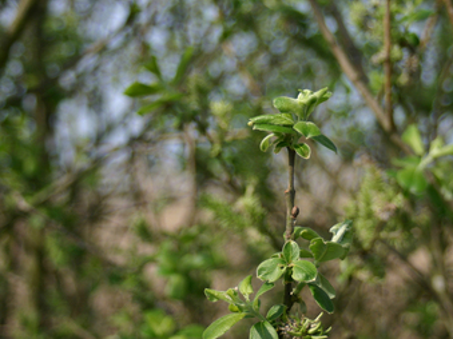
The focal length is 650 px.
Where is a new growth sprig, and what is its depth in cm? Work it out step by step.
Position in the image: (293, 123)
Endpoints: (261, 142), (330, 96)
Apparent size = sqrt((330 - 261)**2 + (142 - 96)**2) = 83 px
Real size ~ 4.5 cm
Distance from the camera = focal length * real size / apparent size = 650 * 4.5 / 83 = 35.2 cm
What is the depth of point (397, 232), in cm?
53.5
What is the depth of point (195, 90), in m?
0.564
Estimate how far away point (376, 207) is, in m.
0.475
